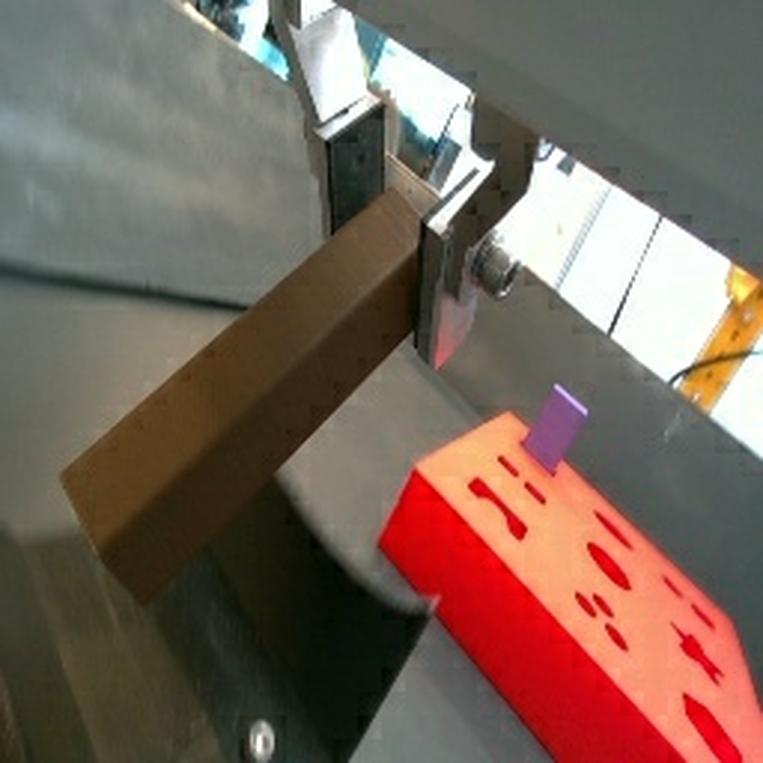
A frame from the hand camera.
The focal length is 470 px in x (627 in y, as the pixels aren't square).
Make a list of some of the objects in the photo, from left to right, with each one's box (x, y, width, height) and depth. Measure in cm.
red box with holes: [382, 414, 381, 349]; 24.9 cm
purple block: [525, 384, 62, 90]; 39.8 cm

